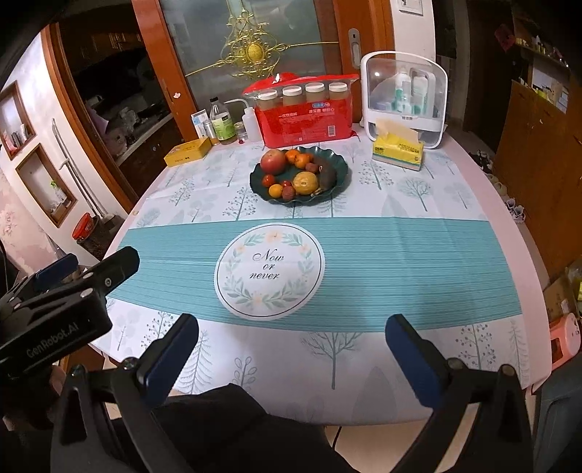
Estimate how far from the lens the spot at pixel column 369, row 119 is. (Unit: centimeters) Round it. 54 centimeters.
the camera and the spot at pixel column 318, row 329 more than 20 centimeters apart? Yes.
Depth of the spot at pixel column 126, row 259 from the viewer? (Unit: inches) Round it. 4 inches.
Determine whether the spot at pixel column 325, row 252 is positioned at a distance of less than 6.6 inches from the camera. No.
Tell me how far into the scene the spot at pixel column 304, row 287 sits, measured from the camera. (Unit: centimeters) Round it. 35 centimeters.
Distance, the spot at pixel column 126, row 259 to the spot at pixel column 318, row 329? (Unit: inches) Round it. 11 inches.
